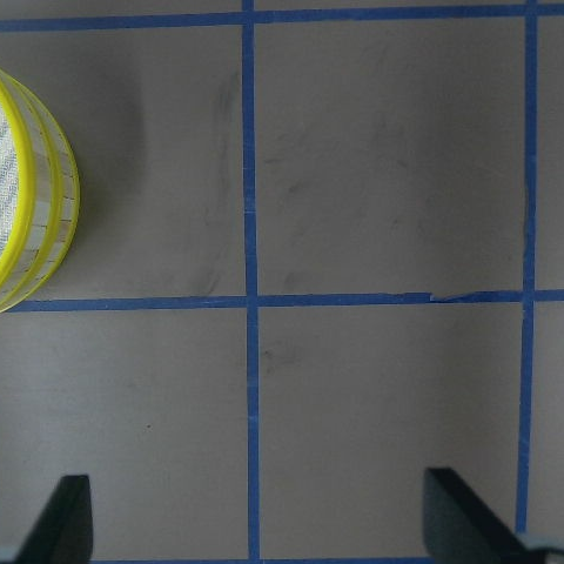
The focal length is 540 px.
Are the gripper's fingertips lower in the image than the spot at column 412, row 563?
no

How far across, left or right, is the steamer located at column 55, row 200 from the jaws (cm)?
12.7 cm to the left

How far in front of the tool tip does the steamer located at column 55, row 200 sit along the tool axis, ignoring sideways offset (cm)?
around 24.9 cm

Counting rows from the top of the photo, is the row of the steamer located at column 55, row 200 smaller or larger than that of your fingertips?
smaller

